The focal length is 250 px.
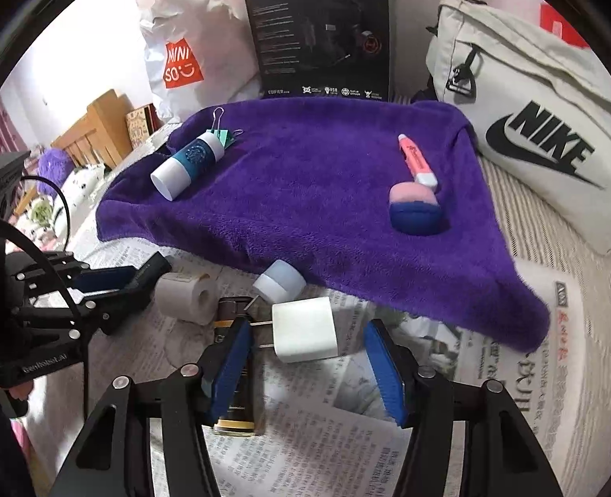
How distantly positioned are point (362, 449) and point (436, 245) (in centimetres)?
12.9

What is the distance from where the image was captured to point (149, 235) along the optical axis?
18.4 centimetres

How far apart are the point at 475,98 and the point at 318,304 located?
0.255 meters

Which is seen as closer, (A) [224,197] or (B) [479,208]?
(B) [479,208]

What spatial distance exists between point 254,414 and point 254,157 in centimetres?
22.4

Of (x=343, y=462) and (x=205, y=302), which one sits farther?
(x=205, y=302)

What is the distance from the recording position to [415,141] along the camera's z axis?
218 mm

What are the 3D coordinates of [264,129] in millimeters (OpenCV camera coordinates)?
(-51, -148, 275)

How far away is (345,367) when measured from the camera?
11.4cm

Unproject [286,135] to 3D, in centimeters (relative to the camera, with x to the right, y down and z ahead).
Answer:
(-2.2, -13.0, 25.8)

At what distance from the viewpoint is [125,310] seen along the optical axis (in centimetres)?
13.1

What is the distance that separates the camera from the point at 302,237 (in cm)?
12.0

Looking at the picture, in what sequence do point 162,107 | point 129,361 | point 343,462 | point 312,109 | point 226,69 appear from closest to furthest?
1. point 343,462
2. point 129,361
3. point 312,109
4. point 226,69
5. point 162,107

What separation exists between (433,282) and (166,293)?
144 millimetres

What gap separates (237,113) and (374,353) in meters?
0.317

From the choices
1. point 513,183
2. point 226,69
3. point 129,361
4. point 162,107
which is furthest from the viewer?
point 162,107

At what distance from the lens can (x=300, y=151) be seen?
23.1 cm

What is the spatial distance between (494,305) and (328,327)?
3.38 inches

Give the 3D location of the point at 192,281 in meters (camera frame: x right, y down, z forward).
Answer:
(-0.062, 0.017, 0.124)

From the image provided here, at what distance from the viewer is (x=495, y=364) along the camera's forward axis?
0.096 metres

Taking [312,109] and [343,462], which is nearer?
[343,462]

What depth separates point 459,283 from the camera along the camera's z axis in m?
0.098

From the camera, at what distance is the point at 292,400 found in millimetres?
106
